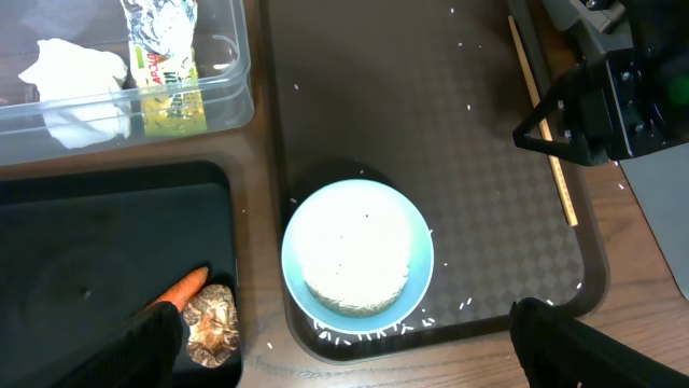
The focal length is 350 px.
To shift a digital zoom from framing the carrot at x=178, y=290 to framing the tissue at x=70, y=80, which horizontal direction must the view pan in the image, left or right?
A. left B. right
A.
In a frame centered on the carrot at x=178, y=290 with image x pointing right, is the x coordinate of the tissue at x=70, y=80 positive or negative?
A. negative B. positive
A.
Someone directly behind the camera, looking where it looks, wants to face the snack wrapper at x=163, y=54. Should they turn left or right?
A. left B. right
A.
